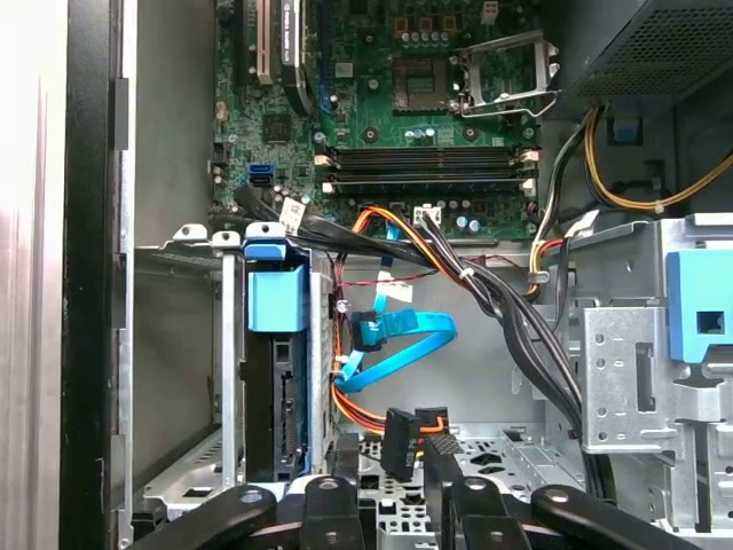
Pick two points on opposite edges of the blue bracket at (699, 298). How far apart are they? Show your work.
True size ≈ 4.5 cm
Edge pixels: (699, 249), (699, 363)
Size in the image = 363 - 249 = 114 px
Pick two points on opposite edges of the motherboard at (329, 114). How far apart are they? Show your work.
True size ≈ 24.0 cm
Edge pixels: (216, 112), (536, 120)
Size in the image = √((536 - 216)² + (120 - 112)²) = 320 px
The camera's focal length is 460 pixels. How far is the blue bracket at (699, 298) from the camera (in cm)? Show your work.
Depth = focal length × true size / size in the image = 460 × 4.5 / 114 = 18.2 cm
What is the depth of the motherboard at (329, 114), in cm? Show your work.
Depth = focal length × true size / size in the image = 460 × 24.0 / 320 = 34.5 cm
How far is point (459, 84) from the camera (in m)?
0.339
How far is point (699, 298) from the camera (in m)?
0.179
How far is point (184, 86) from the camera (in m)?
0.296
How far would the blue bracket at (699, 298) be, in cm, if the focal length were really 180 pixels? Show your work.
Depth = focal length × true size / size in the image = 180 × 4.5 / 114 = 7.1 cm
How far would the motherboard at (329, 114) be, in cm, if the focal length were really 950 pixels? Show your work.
Depth = focal length × true size / size in the image = 950 × 24.0 / 320 = 71.2 cm
